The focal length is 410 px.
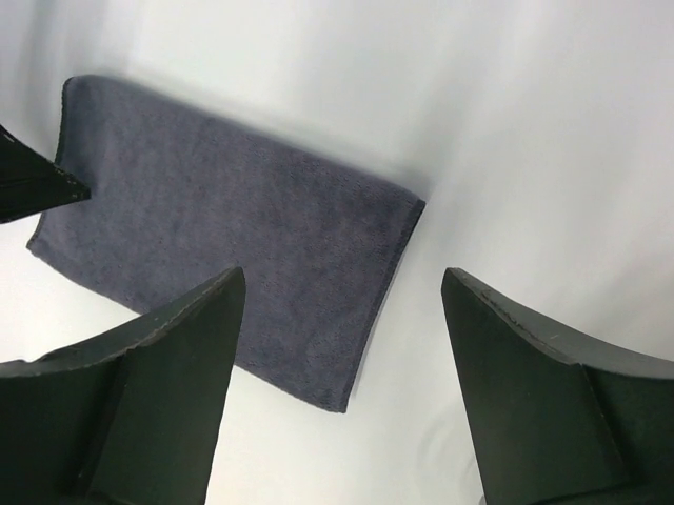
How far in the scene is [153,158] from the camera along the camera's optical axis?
0.334m

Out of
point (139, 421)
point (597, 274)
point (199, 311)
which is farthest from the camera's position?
point (597, 274)

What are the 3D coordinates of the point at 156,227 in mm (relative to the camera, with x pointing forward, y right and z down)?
(340, -154, -23)

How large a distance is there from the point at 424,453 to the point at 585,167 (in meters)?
0.227

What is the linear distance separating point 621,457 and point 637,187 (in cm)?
25.2

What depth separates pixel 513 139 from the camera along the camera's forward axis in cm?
27.1

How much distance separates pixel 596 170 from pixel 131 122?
346mm

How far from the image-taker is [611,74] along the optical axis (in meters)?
0.254

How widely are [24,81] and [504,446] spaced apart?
18.80 inches

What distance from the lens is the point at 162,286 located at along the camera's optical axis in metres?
0.340

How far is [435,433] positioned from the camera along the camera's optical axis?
0.979 ft

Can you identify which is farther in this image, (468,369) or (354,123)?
(354,123)

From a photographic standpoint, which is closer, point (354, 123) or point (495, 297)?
point (495, 297)

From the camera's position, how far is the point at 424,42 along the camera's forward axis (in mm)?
282

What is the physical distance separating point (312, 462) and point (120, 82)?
13.48 inches

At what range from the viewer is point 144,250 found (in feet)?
1.124

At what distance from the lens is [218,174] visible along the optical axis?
0.319 metres

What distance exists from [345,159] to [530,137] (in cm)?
12.5

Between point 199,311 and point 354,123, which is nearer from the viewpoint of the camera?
point 199,311

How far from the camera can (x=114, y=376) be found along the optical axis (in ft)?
0.234

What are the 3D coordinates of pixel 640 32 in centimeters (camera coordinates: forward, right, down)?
(24.9, 18.3, -13.7)

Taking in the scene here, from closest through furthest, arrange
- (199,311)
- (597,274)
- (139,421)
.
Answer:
1. (139,421)
2. (199,311)
3. (597,274)

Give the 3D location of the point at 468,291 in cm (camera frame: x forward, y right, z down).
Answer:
(12.6, 3.9, 1.1)
